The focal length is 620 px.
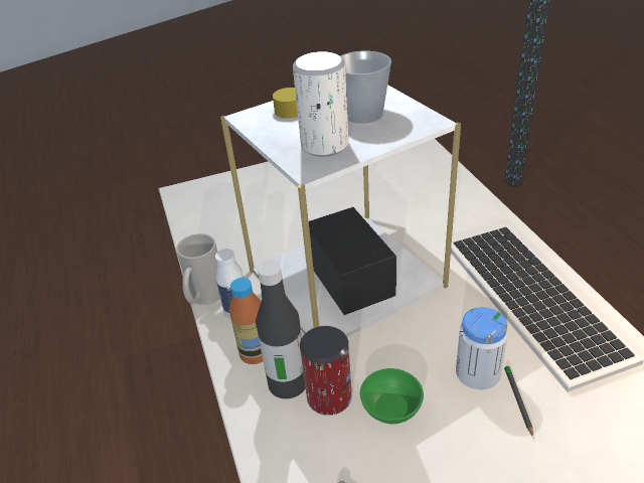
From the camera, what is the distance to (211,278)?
105.1 centimetres

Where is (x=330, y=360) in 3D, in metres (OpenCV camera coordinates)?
(0.011, 0.156, 0.810)

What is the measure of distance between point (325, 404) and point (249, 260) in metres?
0.35

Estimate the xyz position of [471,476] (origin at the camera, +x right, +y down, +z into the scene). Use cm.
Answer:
(19.2, 30.3, 79.8)

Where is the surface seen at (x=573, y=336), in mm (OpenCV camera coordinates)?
(383, 145, 945)

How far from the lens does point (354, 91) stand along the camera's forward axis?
860 millimetres

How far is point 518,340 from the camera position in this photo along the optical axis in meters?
0.97

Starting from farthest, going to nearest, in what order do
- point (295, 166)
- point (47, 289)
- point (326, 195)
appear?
point (47, 289) > point (326, 195) > point (295, 166)

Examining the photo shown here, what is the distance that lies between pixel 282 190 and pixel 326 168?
1.764 ft

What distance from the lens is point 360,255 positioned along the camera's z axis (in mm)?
1002

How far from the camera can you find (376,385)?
0.90 metres

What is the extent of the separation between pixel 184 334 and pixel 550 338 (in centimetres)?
126.7

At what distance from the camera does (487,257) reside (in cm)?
110.0

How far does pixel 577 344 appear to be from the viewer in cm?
93.3

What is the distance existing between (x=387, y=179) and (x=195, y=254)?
47.3cm

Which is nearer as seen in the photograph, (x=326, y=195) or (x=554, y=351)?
(x=554, y=351)

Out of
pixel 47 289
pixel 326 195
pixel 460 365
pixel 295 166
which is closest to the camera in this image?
pixel 295 166

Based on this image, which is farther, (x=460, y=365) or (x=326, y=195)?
(x=326, y=195)

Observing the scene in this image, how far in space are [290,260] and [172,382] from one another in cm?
83.5

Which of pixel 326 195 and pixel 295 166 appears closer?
pixel 295 166

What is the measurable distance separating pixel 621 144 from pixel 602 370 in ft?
6.62

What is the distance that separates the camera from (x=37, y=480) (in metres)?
1.58

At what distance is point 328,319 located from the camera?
3.348 ft
